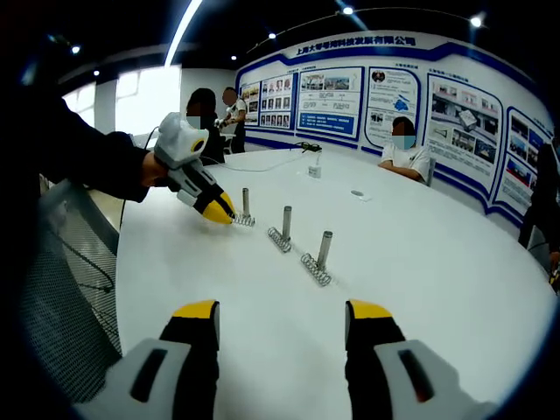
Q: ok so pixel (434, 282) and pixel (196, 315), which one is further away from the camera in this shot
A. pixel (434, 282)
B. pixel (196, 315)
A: A
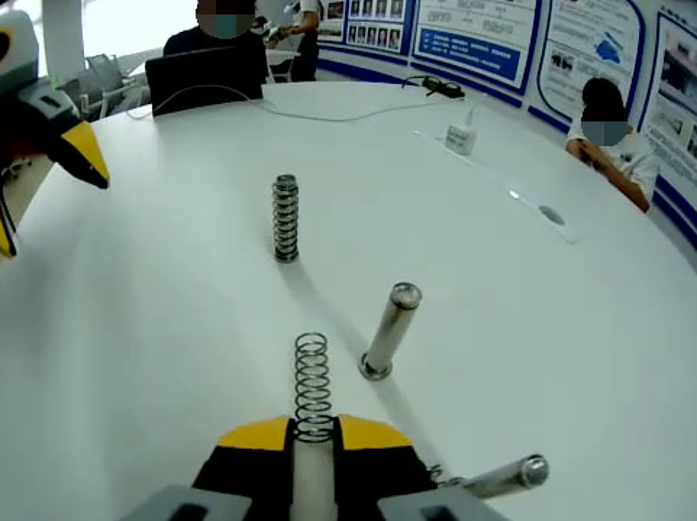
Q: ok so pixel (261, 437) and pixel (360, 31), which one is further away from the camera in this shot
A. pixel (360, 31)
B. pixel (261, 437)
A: A
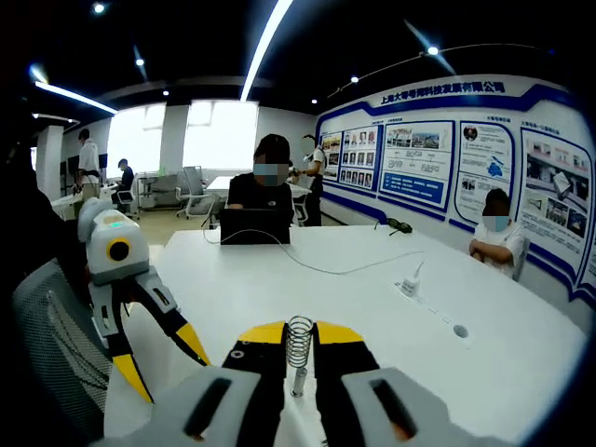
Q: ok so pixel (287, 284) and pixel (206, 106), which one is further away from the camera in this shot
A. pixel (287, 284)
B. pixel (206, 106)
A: B
